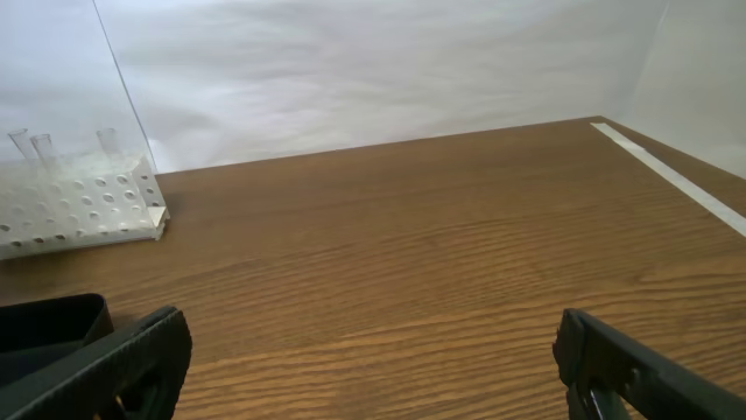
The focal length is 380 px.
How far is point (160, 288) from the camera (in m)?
0.364
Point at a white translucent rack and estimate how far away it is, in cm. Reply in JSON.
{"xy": [82, 200], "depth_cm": 40.9}
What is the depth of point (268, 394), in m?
0.265
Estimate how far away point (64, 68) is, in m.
0.493
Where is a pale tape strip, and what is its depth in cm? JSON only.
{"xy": [701, 196], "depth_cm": 45.1}
